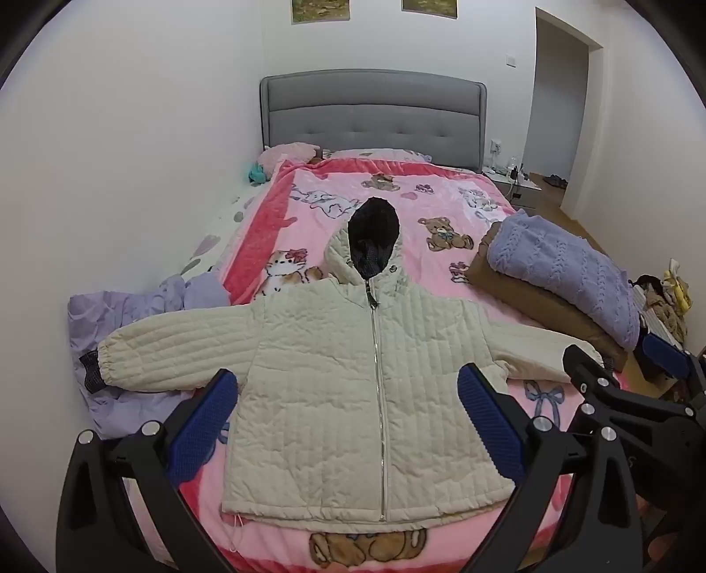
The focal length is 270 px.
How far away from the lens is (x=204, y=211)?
1031mm

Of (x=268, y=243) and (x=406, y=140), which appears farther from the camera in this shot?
(x=406, y=140)

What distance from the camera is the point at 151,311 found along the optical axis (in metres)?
0.510

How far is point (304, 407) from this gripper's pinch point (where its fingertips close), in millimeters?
378

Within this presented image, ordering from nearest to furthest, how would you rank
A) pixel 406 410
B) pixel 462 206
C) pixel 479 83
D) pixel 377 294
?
pixel 406 410
pixel 377 294
pixel 462 206
pixel 479 83

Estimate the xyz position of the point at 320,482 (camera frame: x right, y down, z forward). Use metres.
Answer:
(-0.047, 0.305, 0.370)

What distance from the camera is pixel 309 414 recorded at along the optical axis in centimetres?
45.1

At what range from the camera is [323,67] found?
4.439 ft

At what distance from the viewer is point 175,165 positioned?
76.1 cm

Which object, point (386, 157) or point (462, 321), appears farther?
point (386, 157)

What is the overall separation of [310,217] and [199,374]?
74.7 cm

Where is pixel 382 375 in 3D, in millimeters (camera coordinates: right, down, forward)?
(67, 156, 523)

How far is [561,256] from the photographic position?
1.842 feet

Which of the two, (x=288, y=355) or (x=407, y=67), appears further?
(x=407, y=67)

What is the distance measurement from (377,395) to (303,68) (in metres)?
1.974

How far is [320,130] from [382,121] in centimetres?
42.0

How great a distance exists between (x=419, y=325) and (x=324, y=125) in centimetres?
156.4

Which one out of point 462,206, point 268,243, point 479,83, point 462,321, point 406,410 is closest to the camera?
point 406,410

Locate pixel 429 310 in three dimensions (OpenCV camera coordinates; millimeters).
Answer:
(184, 30, 606)

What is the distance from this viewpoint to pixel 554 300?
0.567m

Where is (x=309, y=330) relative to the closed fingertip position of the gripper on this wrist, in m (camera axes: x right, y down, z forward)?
(-0.082, 0.036, 0.434)

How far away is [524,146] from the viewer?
167.2 centimetres

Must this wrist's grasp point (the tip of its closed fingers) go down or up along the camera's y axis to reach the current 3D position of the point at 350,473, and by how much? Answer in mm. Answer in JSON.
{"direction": "down", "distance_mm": 256}

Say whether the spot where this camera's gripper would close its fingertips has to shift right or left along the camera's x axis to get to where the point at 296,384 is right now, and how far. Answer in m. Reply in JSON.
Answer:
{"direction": "left", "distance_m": 0.099}

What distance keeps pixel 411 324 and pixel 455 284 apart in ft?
0.802

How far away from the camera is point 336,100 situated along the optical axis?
4.776ft

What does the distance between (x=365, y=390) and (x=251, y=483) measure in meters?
0.275
